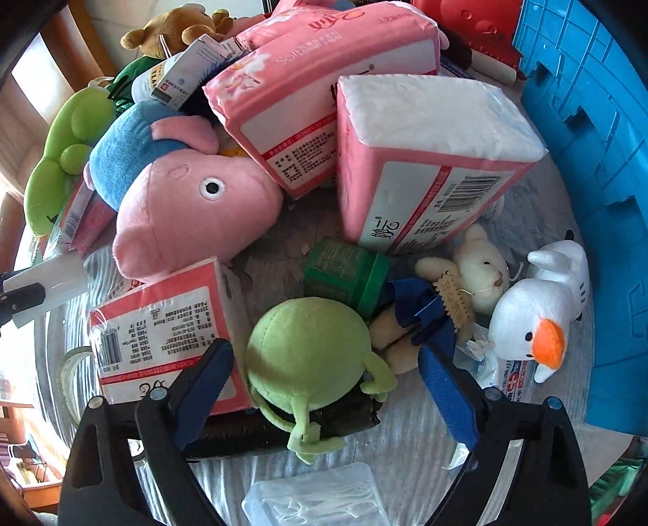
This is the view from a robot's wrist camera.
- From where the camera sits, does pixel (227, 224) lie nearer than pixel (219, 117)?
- No.
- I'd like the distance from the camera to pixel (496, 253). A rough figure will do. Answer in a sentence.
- Its depth is about 129 mm.
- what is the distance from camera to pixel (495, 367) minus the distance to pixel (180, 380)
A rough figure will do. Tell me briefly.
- 42 mm more distance.
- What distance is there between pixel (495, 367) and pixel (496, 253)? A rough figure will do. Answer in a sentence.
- I get 71 mm.
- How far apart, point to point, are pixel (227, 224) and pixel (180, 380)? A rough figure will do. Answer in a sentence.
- I get 88 mm.
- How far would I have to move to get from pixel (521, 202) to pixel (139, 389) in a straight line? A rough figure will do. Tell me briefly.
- Around 343 mm, point to point.
